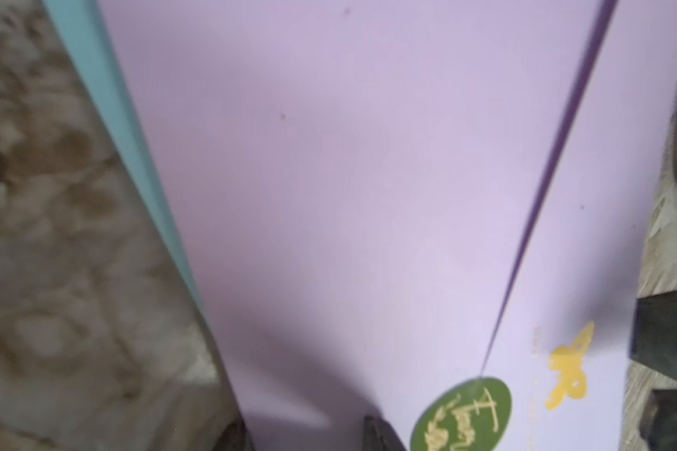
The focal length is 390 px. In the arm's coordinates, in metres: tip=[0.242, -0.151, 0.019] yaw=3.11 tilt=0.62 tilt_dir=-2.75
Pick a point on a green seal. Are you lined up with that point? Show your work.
Green seal: at (458, 432)
Where the gripper would land if it went straight down: (310, 438)
Offset right in the image ≈ 0.036 m
Offset up in the image ≈ -0.004 m
Image right, in the arm's axes = (cos(yaw), sin(yaw)) = (cos(3.11), sin(3.11)) = (-1.000, 0.032)
Image up, in the arm's axes = (-sin(yaw), cos(yaw)) = (-0.032, -1.000)
Move = offset right · image right + offset up · image up = 0.036 · (-1.000, 0.032) + (-0.004) · (-0.032, -1.000) = (-0.036, 0.005) m
Target = tip + move = (0.242, -0.151) + (-0.036, 0.005) = (0.206, -0.146) m
Length of the move = √((-0.036)² + 0.005²) = 0.036 m
Lined up (within 0.02 m)? 0.036 ≥ 0.02, so no
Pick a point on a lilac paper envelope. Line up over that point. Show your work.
Lilac paper envelope: at (353, 24)
Where the gripper would land if it went straight down: (310, 438)
Offset right in the image ≈ 0.001 m
Offset up in the image ≈ 0.085 m
Image right, in the arm's axes = (cos(yaw), sin(yaw)) = (cos(3.11), sin(3.11)) = (-1.000, 0.032)
Image up, in the arm's axes = (-sin(yaw), cos(yaw)) = (-0.032, -1.000)
Move = offset right · image right + offset up · image up = 0.001 · (-1.000, 0.032) + 0.085 · (-0.032, -1.000) = (-0.004, -0.085) m
Target = tip + move = (0.242, -0.151) + (-0.004, -0.085) = (0.238, -0.236) m
Length of the move = √((-0.004)² + (-0.085)²) = 0.085 m
Lined up to begin with (within 0.02 m)? 0.085 ≥ 0.02, so no
